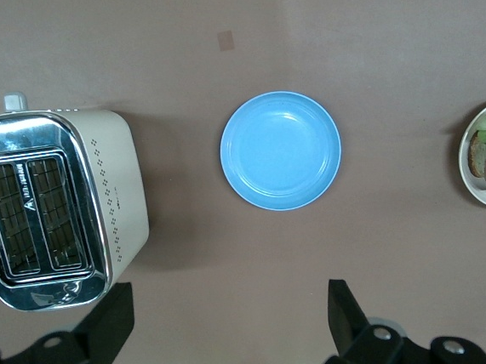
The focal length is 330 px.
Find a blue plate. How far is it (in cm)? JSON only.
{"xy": [280, 142], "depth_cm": 55.2}
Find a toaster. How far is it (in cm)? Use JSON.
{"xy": [65, 223], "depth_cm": 41.7}
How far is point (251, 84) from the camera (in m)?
0.544
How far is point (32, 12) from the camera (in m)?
0.520
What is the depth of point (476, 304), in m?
0.619
